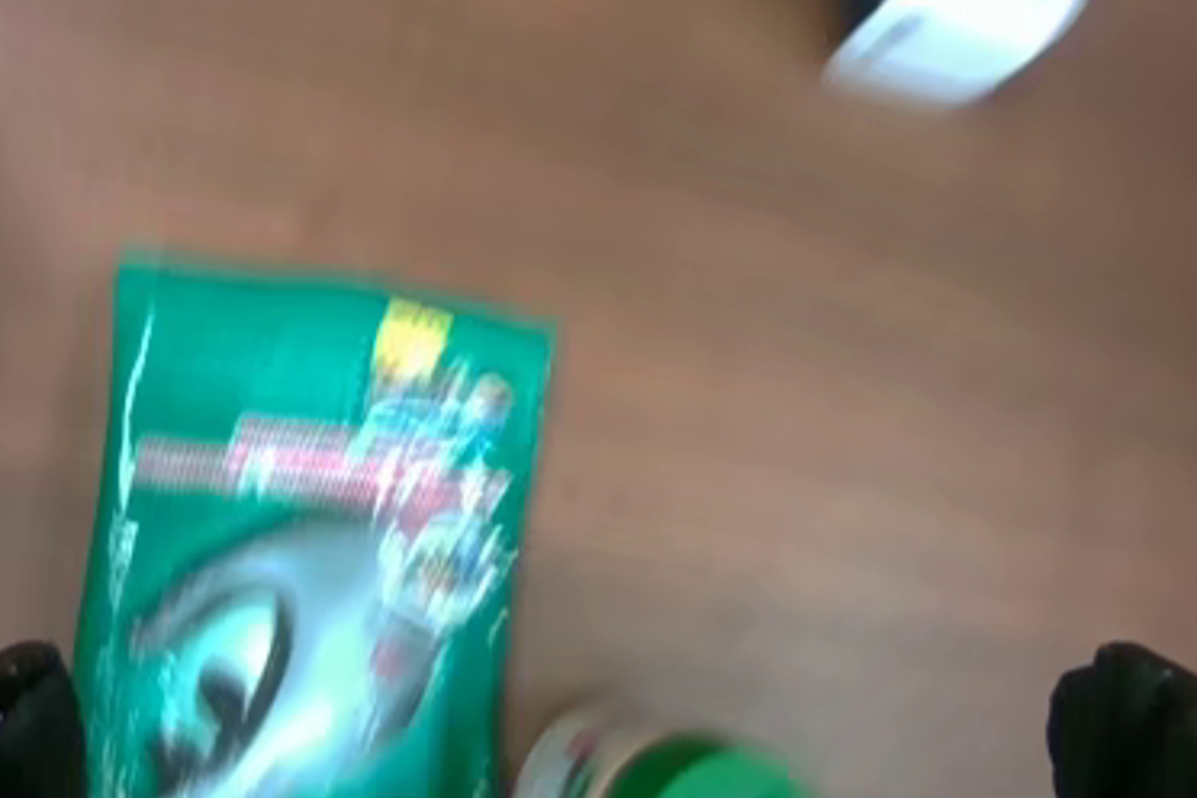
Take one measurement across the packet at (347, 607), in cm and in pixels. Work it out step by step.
Real size: about 12.0 cm
Edge pixels: (87, 581), (506, 624)
Apparent size = sqrt((506 - 87)^2 + (624 - 581)^2) = 421 px
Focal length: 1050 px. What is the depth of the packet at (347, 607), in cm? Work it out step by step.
Depth = focal length * real size / apparent size = 1050 * 12.0 / 421 = 29.9 cm
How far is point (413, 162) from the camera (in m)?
0.342
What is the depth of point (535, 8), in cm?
36.7
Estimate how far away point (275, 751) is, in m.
0.286
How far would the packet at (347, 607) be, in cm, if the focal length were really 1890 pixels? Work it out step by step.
Depth = focal length * real size / apparent size = 1890 * 12.0 / 421 = 53.9 cm
